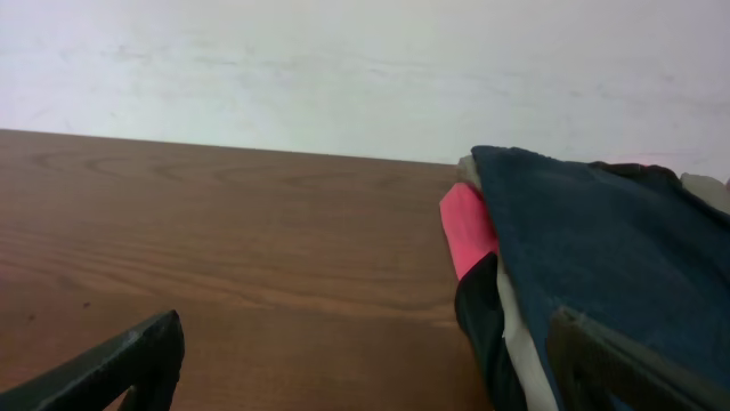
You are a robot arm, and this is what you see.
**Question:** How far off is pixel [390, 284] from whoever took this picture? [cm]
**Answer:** 35.7

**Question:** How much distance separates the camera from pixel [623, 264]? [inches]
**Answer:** 13.2

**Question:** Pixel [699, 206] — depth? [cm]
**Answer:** 41.2

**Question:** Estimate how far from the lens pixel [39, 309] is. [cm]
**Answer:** 30.7

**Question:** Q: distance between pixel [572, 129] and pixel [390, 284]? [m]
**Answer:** 0.391

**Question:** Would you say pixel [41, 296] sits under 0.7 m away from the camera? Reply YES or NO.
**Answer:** YES.

